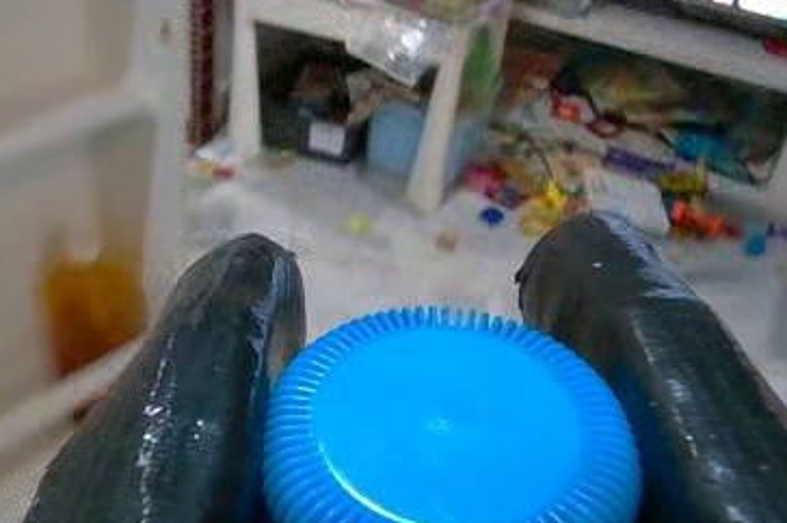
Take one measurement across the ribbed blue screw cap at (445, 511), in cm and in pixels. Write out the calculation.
Physical size ≈ 2.7 cm
Opposite edges: (267, 511), (636, 511)
Size in pixels = 636 − 267 = 369 px
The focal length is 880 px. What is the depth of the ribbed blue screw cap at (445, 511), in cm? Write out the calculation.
Distance from the camera = focal length × physical size ÷ size in pixels = 880 × 2.7 ÷ 369 = 6.4 cm
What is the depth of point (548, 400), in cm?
7.0
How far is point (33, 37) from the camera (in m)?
0.638
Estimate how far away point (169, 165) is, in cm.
73.2
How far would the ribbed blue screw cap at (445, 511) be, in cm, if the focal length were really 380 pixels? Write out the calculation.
Distance from the camera = focal length × physical size ÷ size in pixels = 380 × 2.7 ÷ 369 = 2.8 cm
